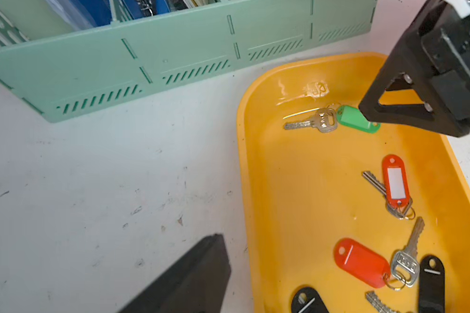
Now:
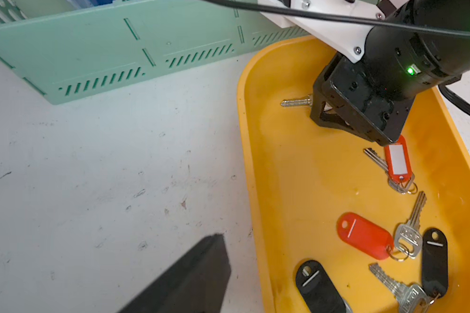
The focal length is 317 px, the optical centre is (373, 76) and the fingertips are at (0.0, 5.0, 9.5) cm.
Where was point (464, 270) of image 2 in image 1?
[461, 300]
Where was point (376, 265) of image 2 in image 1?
[373, 293]
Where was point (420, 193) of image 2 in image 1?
[418, 218]
